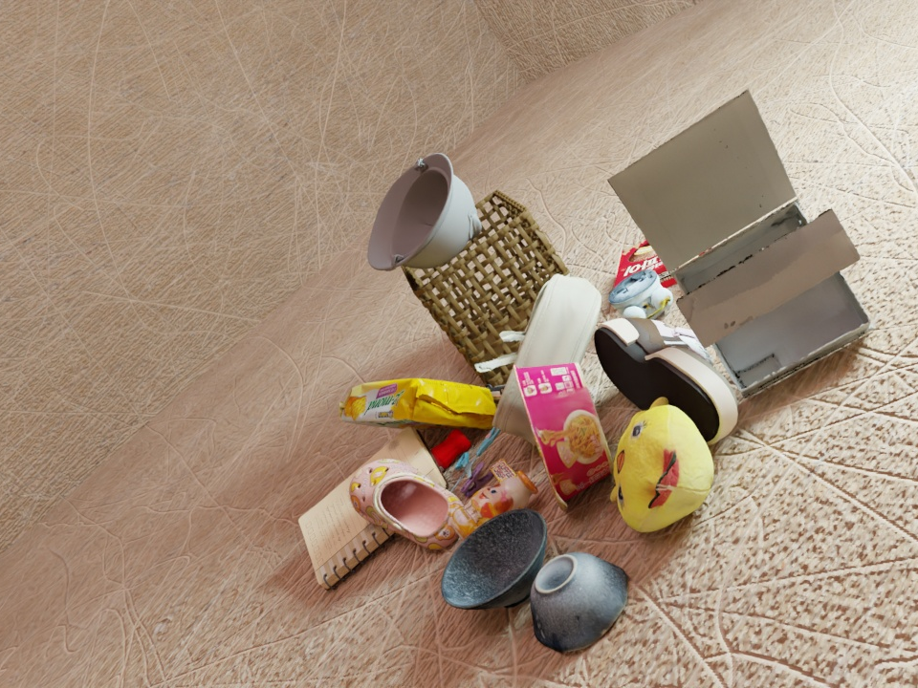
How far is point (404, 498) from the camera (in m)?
1.12
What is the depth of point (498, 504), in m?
1.04
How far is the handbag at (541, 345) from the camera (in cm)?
120.7
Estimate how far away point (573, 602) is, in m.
0.85
